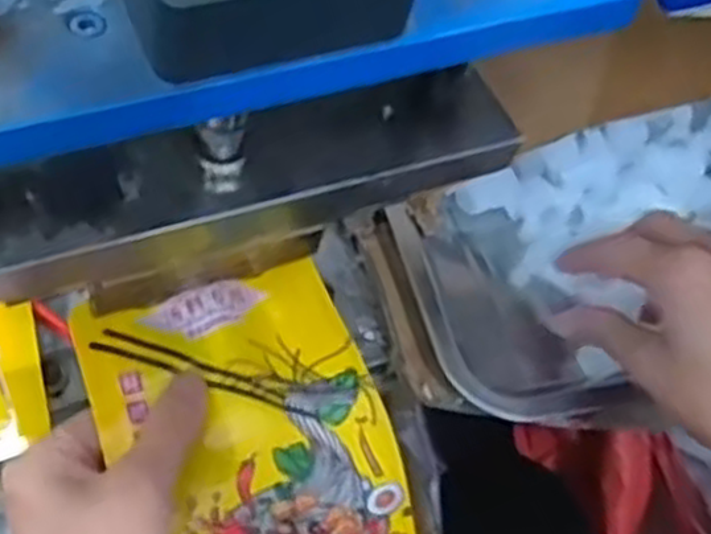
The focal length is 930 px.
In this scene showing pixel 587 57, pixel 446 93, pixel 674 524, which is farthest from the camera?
pixel 674 524

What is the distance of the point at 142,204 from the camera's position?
0.32 metres

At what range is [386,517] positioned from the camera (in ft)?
1.30

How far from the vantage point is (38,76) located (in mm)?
231

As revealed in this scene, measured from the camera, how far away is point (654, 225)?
452 millimetres

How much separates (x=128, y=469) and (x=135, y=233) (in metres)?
0.09

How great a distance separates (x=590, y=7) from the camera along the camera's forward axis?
0.28 meters

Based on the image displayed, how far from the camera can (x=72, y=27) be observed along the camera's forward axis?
0.24 m

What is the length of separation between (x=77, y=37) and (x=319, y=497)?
21.6cm

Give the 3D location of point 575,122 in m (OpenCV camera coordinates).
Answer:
(0.103, -0.070, 0.464)

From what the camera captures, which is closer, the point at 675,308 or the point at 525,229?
the point at 675,308

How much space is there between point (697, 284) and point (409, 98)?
139 mm

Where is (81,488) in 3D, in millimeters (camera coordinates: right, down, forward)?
(-100, 80, 331)

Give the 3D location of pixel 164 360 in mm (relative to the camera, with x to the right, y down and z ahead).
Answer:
(-80, 39, 384)

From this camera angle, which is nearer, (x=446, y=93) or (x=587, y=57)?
(x=446, y=93)

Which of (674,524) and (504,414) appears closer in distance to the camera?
(504,414)

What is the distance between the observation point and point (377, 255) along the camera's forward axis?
1.626 ft

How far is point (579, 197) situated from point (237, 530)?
0.26 meters

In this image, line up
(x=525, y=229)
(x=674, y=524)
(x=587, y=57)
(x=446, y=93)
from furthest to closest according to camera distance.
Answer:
1. (x=674, y=524)
2. (x=525, y=229)
3. (x=587, y=57)
4. (x=446, y=93)

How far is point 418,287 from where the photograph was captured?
477 millimetres

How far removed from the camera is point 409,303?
478 mm

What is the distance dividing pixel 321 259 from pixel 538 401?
127 millimetres
